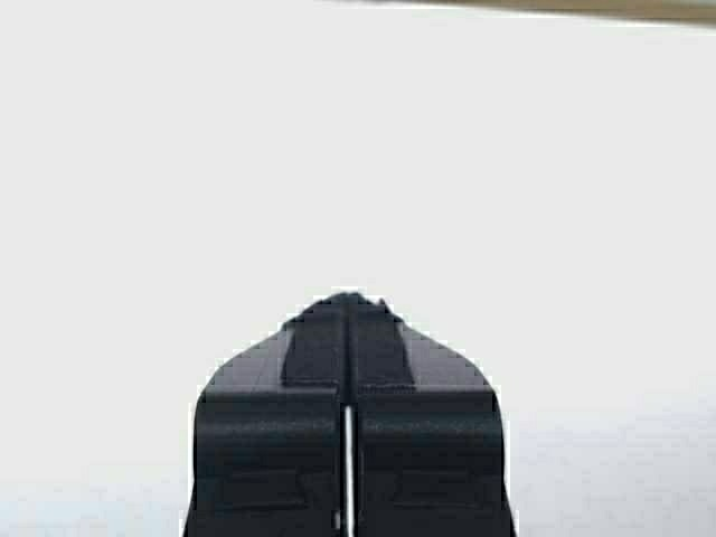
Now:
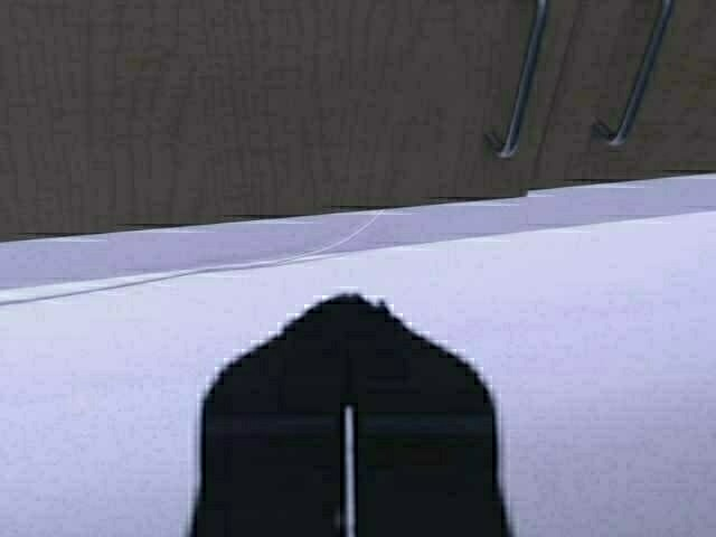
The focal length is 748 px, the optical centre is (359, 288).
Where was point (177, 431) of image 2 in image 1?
[64, 278]
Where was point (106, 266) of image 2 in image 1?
out of view
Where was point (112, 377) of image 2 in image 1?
out of view
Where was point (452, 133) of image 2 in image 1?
out of view
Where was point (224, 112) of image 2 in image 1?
out of view
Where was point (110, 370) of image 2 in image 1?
out of view
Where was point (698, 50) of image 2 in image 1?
out of view
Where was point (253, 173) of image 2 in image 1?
out of view
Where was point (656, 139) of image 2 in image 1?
out of view
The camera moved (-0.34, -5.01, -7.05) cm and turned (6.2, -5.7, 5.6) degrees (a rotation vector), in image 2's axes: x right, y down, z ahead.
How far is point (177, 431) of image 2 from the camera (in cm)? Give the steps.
In image 1: (64, 278)
Lens distortion: small
Without the rotation = (64, 278) rotated by (-6.2, 5.7, -5.6) degrees = (150, 383)
Disparity in y = 383 − 431 = -48 px
Pixels from centre = 383 − 288 = 95 px
Depth = (focal length × move down − pixels from centre × move ahead) ÷ disparity = (748 × (-5.01) − 95 × (-7.05)) ÷ (-48) = (-3747.48 − (-669.75)) ÷ (-48) = -3077.73 ÷ (-48) = 64.1 cm
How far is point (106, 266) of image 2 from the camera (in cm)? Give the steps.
In image 1: out of view, so can't triangulate
Depth by eye ≈ 71.6 cm
